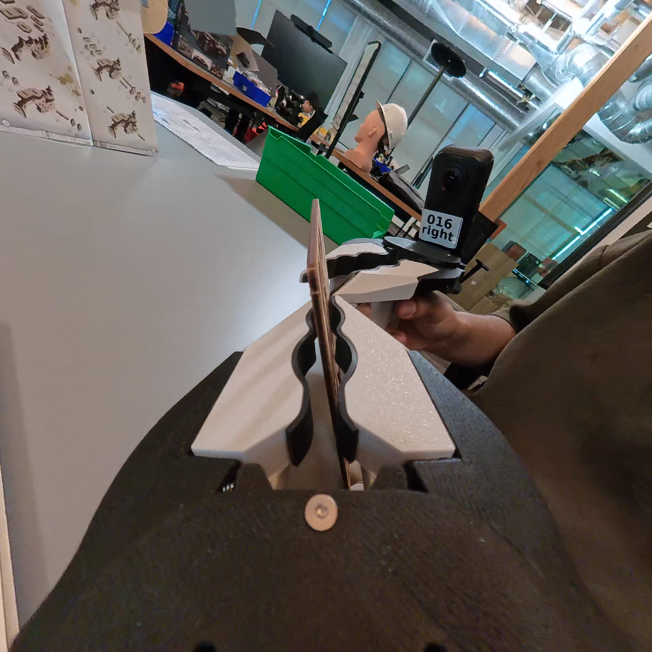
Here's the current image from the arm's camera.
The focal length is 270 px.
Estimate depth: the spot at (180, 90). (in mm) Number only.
2421

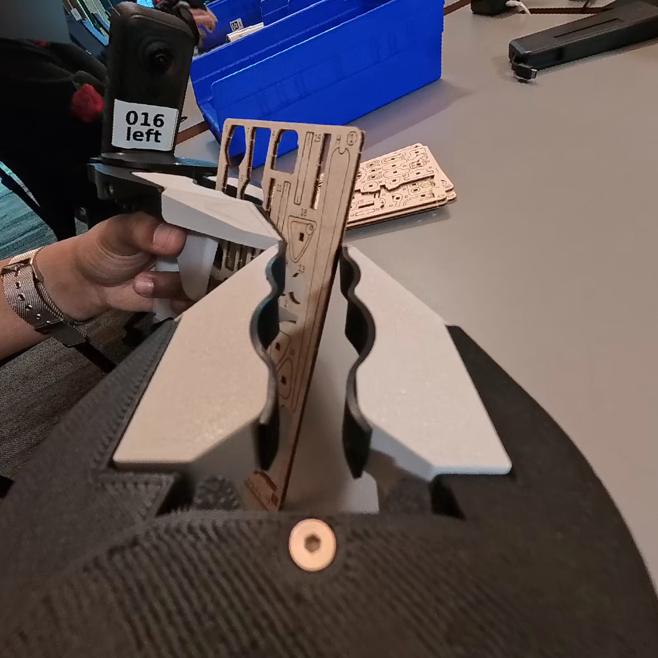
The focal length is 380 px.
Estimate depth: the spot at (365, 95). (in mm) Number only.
422

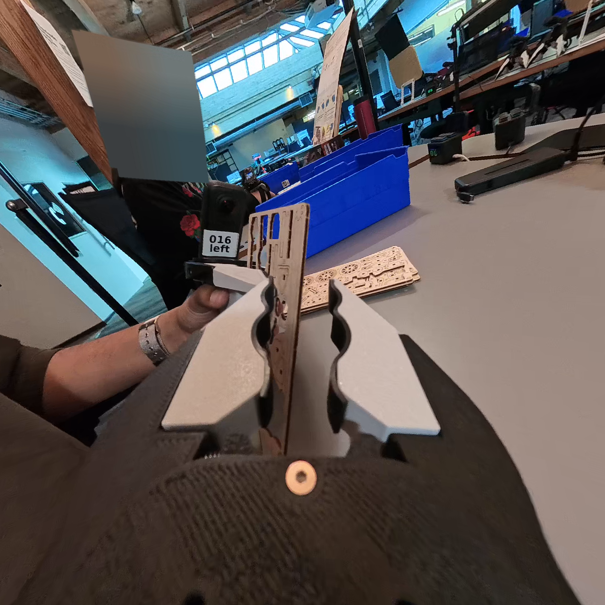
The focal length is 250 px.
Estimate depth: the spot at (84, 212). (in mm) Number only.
818

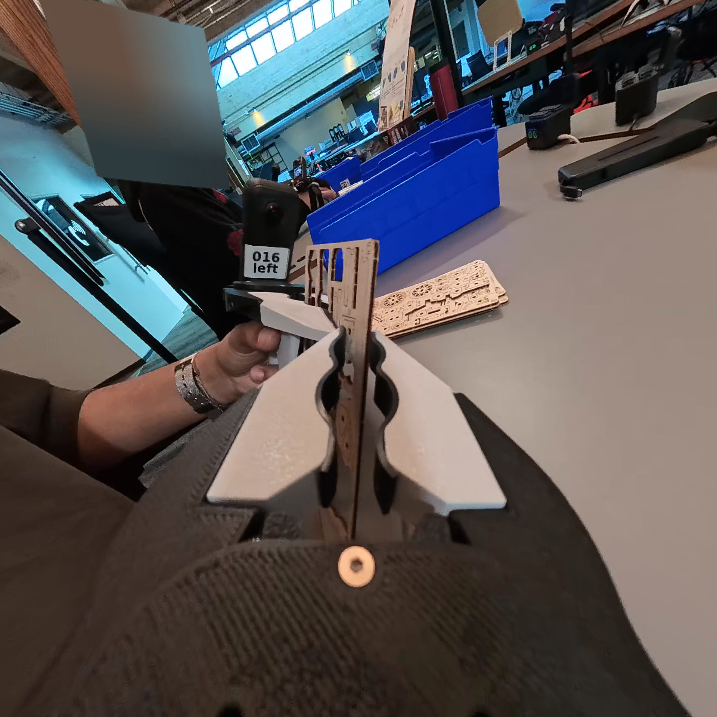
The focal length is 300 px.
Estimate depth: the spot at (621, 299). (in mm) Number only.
229

